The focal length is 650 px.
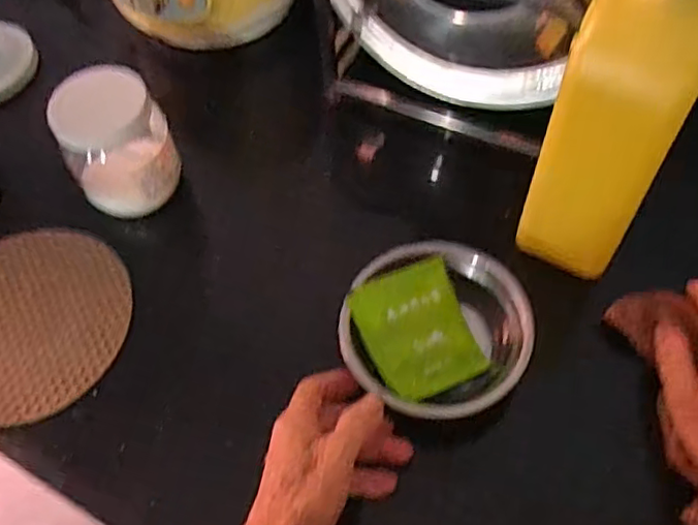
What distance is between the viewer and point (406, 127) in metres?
0.714

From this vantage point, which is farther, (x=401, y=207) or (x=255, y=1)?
(x=401, y=207)

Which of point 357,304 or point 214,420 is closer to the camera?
point 357,304

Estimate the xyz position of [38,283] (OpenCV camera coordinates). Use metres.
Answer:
(-0.249, 0.017, 0.520)

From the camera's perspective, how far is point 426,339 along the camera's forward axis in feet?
1.476

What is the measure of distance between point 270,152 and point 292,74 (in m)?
0.083

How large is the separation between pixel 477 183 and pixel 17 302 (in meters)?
0.472

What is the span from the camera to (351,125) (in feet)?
2.330

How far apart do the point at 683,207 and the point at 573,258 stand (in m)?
0.237

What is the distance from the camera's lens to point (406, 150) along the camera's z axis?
72.3 centimetres

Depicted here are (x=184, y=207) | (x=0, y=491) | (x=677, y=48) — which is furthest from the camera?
(x=0, y=491)

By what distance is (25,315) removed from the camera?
0.504m

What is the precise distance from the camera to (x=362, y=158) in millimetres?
723

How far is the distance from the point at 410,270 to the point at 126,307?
0.221 metres

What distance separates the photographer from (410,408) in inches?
16.39

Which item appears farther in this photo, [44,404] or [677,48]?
[44,404]

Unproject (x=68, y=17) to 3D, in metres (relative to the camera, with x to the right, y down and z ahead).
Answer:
(-0.428, -0.374, 0.990)

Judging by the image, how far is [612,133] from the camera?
37.1 cm

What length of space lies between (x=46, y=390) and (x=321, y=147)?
14.79 inches

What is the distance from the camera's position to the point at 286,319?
0.756 m

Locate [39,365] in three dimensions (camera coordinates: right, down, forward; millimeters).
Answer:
(-229, 76, 481)

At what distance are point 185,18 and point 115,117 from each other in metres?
0.153

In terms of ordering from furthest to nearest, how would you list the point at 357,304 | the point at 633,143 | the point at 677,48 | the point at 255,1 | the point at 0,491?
the point at 0,491 → the point at 255,1 → the point at 357,304 → the point at 633,143 → the point at 677,48
